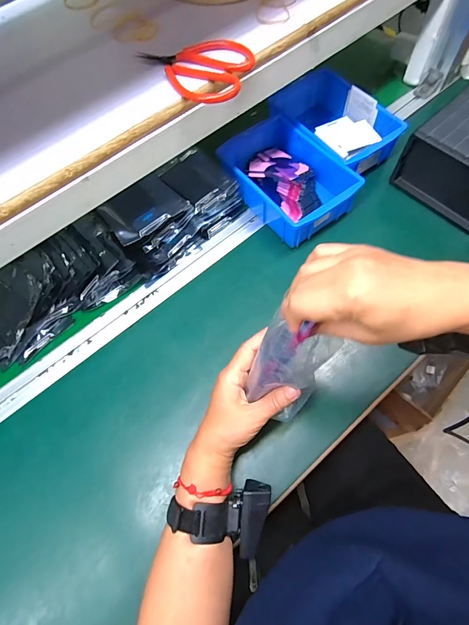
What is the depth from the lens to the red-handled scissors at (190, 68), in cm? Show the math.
Edges: (138, 54), (256, 62)
Physical size across the view ≈ 12.1 cm
Size in the image = √((256 - 138)² + (62 - 54)²) = 118 px
Focal length ≈ 360 px
Distance = focal length × physical size / size in the image = 360 × 12.1 / 118 = 36.9 cm
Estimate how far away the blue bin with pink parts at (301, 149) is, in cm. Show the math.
Edges: (243, 131), (334, 221)
Physical size across the view ≈ 19.9 cm
Size in the image = √((334 - 243)² + (221 - 131)²) = 128 px
Distance = focal length × physical size / size in the image = 360 × 19.9 / 128 = 56.0 cm
